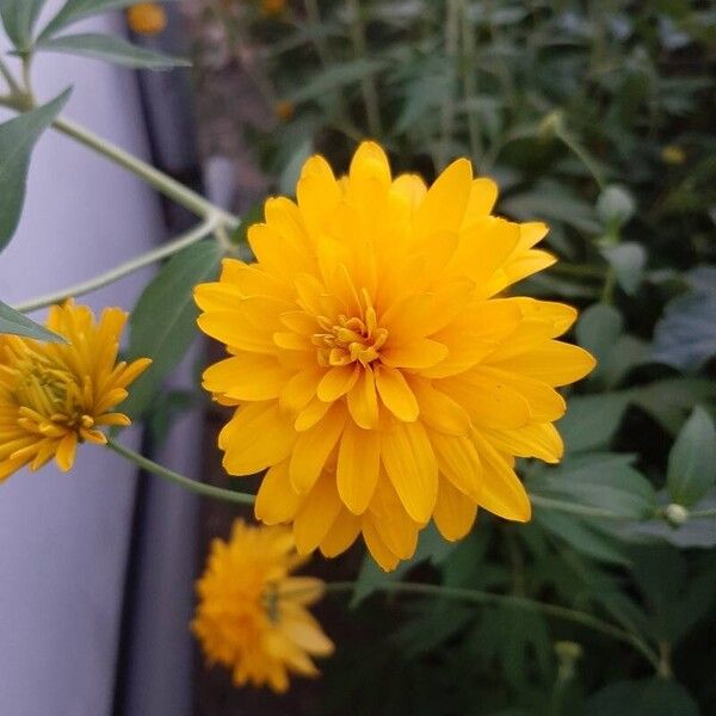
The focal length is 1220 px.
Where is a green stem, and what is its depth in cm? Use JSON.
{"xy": [511, 605], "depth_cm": 30.3}
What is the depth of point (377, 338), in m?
0.201
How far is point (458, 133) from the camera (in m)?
0.373
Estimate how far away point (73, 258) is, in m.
0.363
